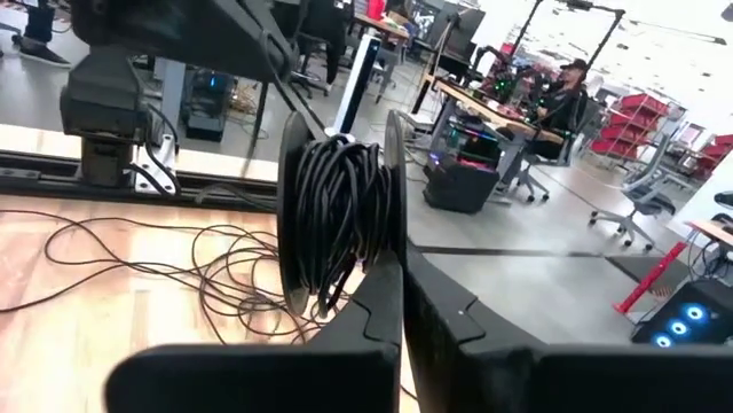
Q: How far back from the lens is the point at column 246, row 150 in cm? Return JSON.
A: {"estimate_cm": 261}
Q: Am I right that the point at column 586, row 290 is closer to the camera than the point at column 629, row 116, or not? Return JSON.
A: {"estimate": true}
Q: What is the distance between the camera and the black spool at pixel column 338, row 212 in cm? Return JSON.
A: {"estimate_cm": 11}
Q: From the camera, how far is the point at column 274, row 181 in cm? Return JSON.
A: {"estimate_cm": 65}
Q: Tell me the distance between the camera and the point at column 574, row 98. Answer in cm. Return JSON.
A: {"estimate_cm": 318}
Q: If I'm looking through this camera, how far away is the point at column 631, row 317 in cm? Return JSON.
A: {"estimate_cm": 244}
